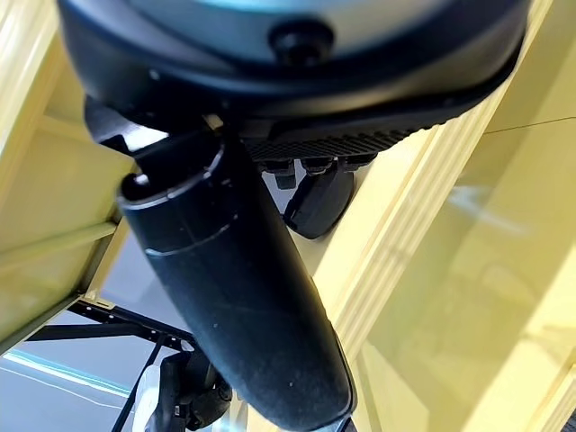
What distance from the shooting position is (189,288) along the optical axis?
6.5 centimetres

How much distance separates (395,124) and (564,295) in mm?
508

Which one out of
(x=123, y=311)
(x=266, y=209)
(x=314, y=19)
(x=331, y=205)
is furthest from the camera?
(x=123, y=311)

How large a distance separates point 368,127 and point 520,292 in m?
0.533

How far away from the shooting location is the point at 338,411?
3.37 inches

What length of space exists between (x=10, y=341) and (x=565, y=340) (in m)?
0.865

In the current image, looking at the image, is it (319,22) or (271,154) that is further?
(271,154)

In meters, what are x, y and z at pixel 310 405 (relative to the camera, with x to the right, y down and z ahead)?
(0.007, 0.054, 0.081)

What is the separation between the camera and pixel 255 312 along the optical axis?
6.8 cm

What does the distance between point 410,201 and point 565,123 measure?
0.446 metres

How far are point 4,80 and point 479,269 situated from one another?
697 mm

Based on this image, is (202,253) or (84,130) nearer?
(202,253)

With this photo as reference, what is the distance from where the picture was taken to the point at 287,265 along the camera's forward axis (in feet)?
0.231

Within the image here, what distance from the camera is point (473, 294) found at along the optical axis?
502 mm

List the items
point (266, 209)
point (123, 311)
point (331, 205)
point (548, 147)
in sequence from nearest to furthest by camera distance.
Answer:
point (266, 209)
point (331, 205)
point (548, 147)
point (123, 311)

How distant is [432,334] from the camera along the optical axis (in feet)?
1.781

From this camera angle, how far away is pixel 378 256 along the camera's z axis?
0.968 ft

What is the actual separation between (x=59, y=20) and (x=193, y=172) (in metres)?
0.033

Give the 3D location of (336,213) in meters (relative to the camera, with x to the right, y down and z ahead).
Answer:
(0.072, -0.017, 0.396)

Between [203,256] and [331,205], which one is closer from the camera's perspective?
[203,256]

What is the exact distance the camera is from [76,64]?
51mm

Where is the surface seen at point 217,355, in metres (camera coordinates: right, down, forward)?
(-0.019, 0.035, 0.072)

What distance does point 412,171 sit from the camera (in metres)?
0.296
